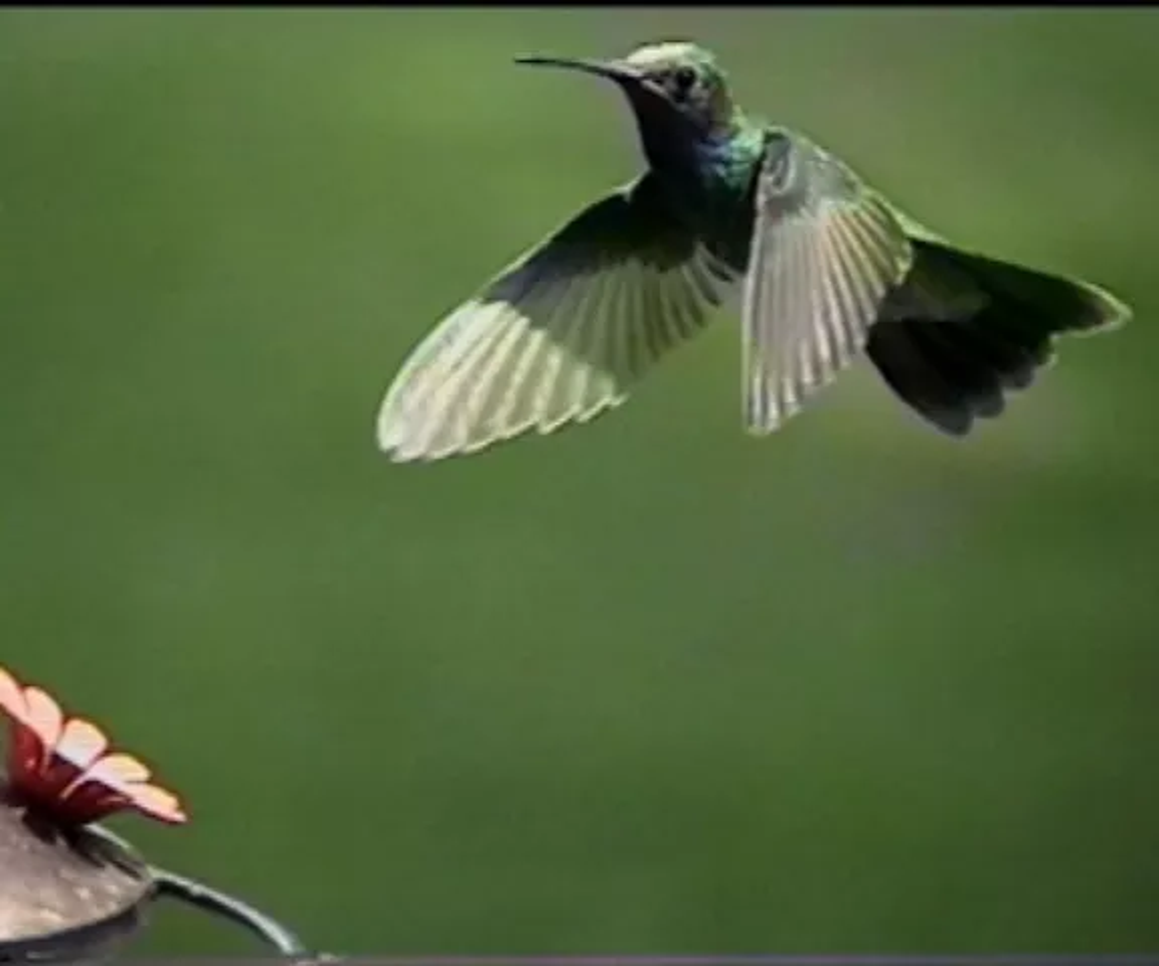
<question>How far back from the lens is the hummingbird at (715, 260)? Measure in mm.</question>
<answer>roughly 551 mm</answer>
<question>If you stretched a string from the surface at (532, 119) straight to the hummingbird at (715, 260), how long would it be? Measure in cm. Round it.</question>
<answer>roughly 18 cm</answer>
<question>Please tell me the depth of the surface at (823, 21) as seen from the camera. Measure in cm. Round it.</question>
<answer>roughly 71 cm</answer>
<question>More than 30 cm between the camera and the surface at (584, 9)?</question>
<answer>yes</answer>
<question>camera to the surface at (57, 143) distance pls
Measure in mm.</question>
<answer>roughly 661 mm</answer>
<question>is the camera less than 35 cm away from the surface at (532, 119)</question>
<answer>no</answer>
